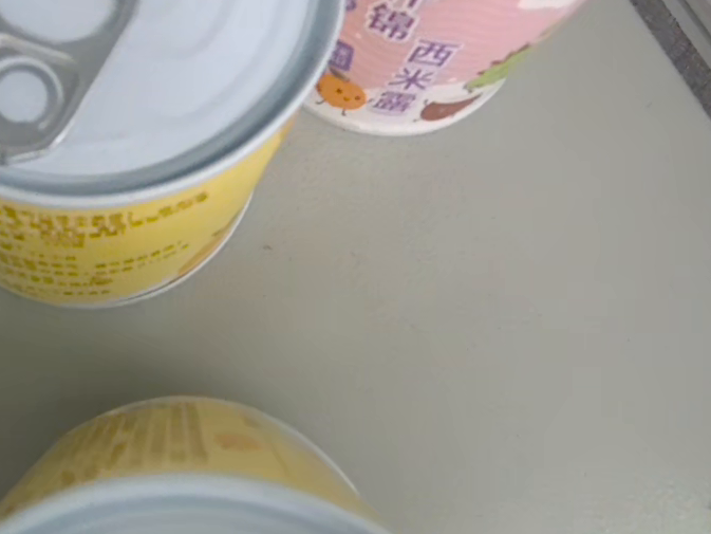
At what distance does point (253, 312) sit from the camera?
0.145 metres

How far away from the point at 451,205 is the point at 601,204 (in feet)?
0.117

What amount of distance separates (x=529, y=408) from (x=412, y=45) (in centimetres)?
7.4

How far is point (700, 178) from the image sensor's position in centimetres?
18.8

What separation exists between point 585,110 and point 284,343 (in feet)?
0.298

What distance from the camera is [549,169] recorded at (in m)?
0.176

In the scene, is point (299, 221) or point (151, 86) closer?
point (151, 86)

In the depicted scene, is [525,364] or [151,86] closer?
[151,86]

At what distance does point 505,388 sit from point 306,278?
4.6 cm

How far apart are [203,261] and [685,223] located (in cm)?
11.1

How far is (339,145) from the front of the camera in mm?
160

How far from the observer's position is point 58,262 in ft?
0.337

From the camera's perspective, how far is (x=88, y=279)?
113 mm

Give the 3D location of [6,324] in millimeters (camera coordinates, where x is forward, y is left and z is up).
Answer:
(128, 68, -11)

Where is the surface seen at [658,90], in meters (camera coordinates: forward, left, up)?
(0.190, -0.069, 0.041)

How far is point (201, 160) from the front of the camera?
0.286ft

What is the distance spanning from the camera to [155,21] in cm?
9.0

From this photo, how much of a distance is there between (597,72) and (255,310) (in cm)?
10.1

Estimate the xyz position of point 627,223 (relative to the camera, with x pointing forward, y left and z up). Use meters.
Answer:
(0.179, -0.058, 0.010)

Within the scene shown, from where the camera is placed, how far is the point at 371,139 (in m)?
0.163
